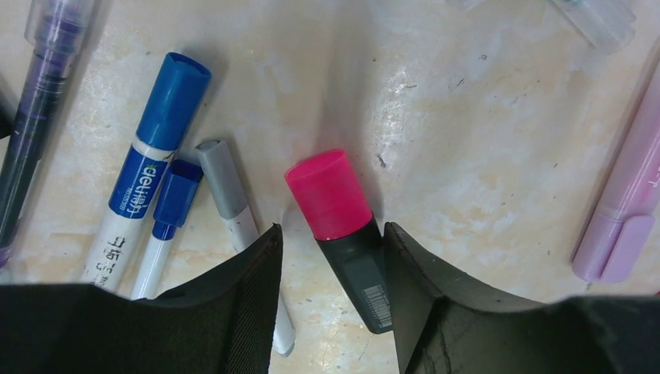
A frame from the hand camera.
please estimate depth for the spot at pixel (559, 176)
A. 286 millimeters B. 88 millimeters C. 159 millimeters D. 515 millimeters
C
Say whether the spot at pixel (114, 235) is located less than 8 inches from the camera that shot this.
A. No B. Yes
B
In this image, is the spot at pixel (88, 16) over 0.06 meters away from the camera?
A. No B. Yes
B
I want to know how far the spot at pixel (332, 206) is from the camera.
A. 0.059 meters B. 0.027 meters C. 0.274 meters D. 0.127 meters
D
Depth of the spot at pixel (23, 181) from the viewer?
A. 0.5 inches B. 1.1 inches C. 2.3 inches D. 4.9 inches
D
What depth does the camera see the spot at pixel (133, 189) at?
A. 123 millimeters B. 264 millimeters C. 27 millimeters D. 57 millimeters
A
